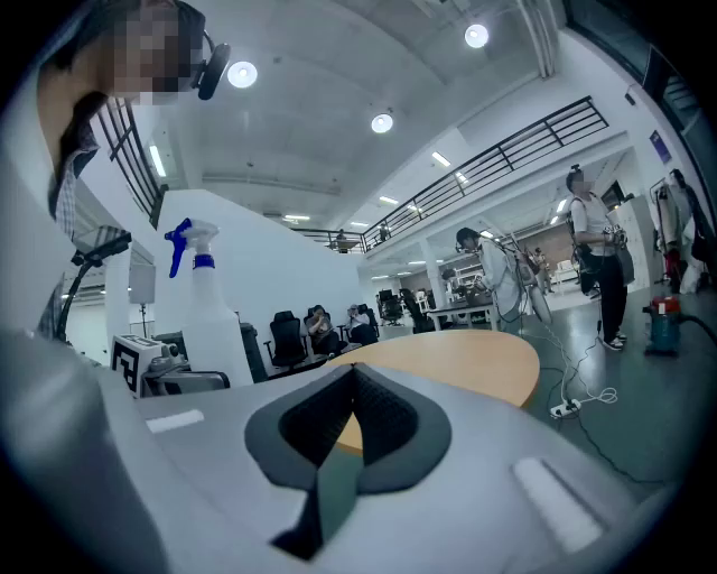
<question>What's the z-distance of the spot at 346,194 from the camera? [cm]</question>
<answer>Estimated at 587.7 cm.</answer>
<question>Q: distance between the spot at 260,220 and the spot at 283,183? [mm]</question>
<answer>About 3139 mm apart.</answer>
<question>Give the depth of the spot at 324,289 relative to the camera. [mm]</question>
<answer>About 3156 mm.</answer>
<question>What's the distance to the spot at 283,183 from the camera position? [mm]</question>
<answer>Close to 4723 mm.</answer>
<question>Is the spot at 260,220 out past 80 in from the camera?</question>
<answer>yes</answer>
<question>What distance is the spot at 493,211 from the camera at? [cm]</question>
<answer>Looks like 285.8 cm.</answer>
